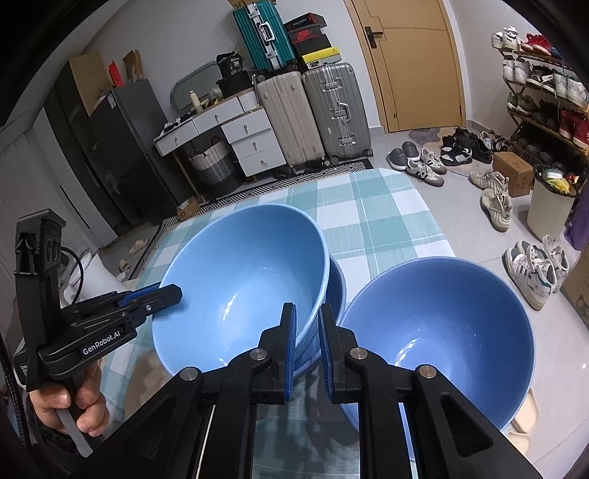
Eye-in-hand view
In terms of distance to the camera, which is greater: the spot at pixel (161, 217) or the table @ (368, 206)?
spot at pixel (161, 217)
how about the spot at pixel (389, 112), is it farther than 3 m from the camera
no
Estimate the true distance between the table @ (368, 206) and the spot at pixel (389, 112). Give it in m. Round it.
2.2
